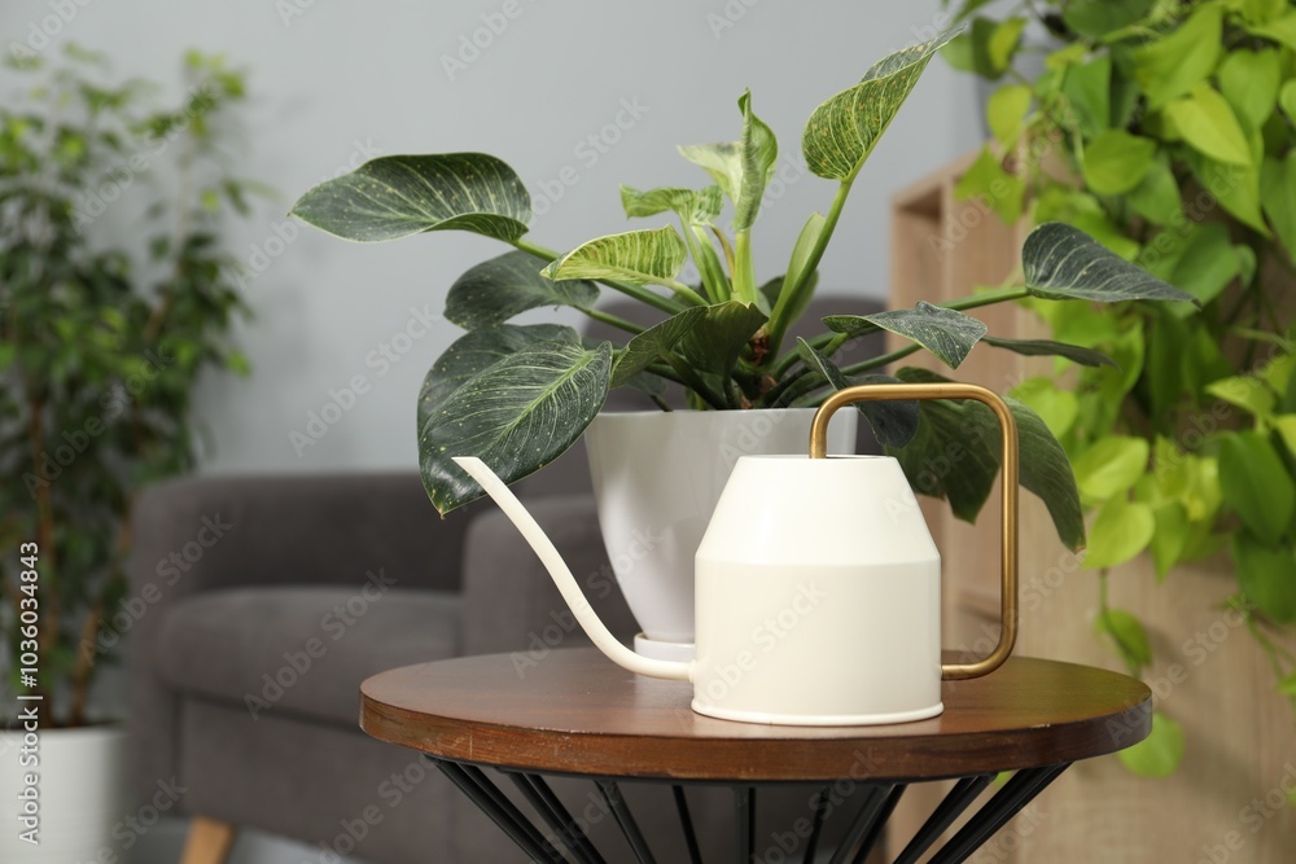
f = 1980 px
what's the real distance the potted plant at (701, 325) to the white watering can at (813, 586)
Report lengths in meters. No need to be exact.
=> 0.18
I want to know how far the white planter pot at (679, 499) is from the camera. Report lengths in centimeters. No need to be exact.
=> 117
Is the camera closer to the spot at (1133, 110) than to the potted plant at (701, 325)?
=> nope
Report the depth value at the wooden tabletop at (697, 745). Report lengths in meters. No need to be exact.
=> 0.98
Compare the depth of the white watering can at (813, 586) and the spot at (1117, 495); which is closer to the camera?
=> white watering can at (813, 586)
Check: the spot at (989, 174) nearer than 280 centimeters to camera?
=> yep
